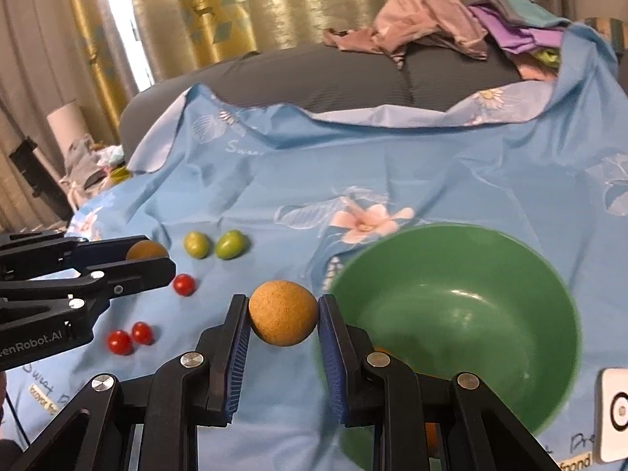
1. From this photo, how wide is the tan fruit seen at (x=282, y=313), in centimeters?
2.6
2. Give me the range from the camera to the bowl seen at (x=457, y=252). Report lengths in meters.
0.250
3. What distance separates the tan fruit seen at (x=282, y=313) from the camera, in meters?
0.105
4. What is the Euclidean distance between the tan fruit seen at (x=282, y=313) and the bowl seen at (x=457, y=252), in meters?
0.218
